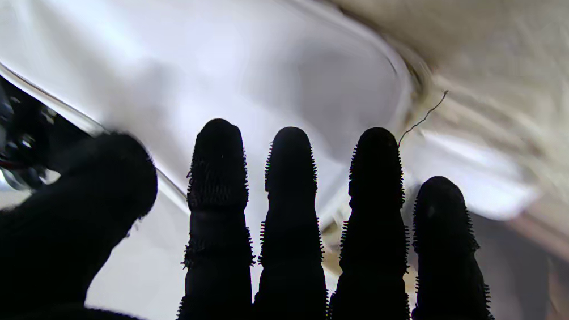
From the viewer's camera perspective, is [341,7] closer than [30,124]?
Yes

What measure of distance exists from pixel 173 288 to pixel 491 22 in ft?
2.093

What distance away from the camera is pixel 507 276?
1.487 ft

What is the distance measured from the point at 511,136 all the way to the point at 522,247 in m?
0.387

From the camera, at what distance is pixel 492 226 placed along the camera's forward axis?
47.3cm

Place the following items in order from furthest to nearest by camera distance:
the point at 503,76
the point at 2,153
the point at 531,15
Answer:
1. the point at 2,153
2. the point at 503,76
3. the point at 531,15

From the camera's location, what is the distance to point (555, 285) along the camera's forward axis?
1.428 ft

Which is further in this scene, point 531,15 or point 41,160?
point 41,160

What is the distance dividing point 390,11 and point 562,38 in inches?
2.49

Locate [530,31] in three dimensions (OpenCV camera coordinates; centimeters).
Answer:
(7.7, -4.0, 9.3)

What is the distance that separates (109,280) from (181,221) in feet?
0.630

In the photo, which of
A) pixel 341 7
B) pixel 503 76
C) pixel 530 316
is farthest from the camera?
pixel 530 316

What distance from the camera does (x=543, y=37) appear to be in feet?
0.303

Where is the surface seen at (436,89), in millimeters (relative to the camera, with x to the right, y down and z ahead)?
(86, -40, 173)

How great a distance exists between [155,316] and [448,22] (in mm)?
664

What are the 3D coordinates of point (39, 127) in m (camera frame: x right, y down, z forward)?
(-0.179, -0.024, 0.233)

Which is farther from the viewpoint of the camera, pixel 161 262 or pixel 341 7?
pixel 161 262

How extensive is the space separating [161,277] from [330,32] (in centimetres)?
59.1

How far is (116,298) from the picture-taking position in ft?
2.027

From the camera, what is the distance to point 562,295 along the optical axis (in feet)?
1.413

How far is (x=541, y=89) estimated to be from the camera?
119 millimetres

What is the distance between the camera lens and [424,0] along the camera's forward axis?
0.110m

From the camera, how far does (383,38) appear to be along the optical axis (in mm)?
156
